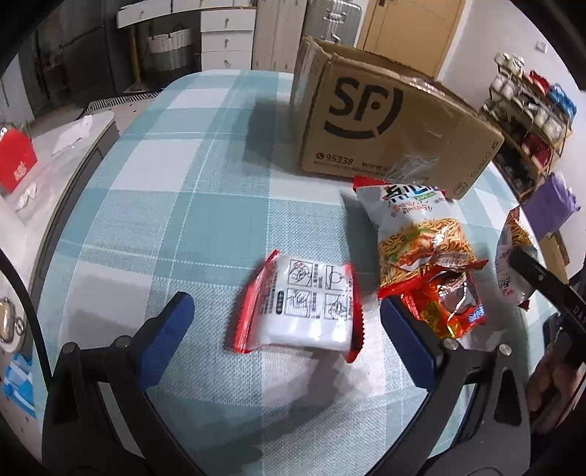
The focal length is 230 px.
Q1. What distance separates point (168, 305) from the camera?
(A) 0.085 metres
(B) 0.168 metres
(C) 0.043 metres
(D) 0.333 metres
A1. A

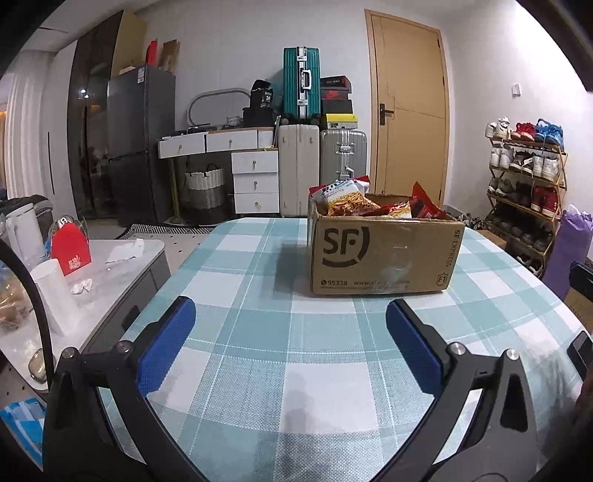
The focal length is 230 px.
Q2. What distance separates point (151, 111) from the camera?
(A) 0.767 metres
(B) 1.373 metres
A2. B

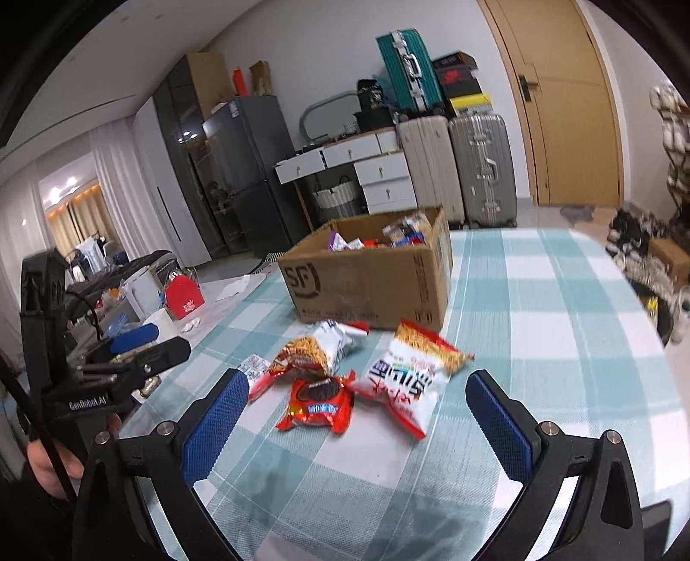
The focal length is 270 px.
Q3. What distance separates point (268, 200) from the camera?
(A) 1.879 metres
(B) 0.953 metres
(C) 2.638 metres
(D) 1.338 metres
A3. A

